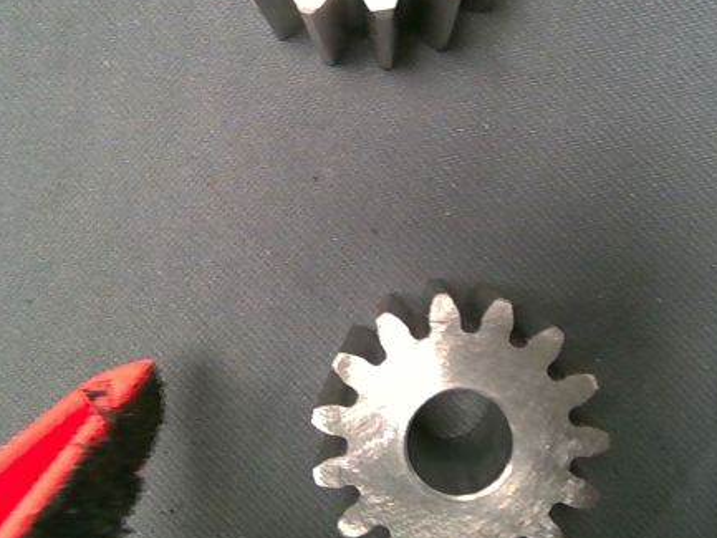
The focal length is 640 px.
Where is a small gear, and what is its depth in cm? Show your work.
Position in the image: (462, 525)
Opposite edges: (343, 405), (575, 475)
Size in pixels = √((575 - 343)² + (475 - 405)²) = 242 px
True size ≈ 3.3 cm
Depth = focal length × true size / size in pixels = 640 × 3.3 / 242 = 8.7 cm
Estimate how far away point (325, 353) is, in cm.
10.6
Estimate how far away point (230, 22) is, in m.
0.11
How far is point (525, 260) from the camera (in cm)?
10.6
